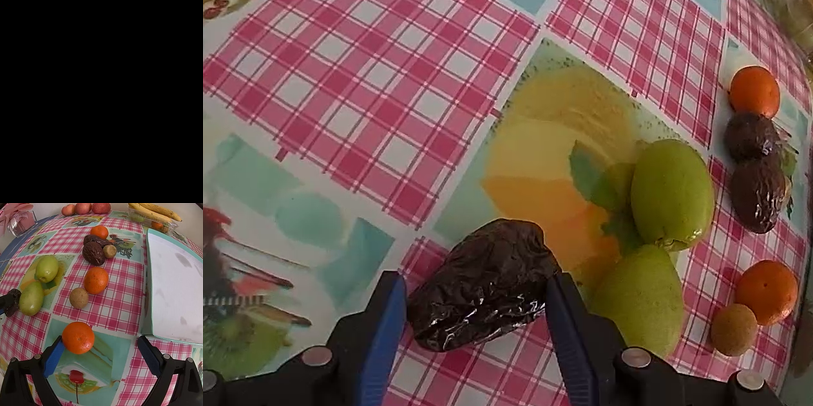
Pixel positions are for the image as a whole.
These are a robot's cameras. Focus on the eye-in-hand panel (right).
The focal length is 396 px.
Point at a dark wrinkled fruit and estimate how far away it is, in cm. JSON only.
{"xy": [484, 285], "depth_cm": 12.2}
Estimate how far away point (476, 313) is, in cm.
12.2
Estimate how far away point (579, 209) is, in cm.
17.1
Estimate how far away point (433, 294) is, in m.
0.126
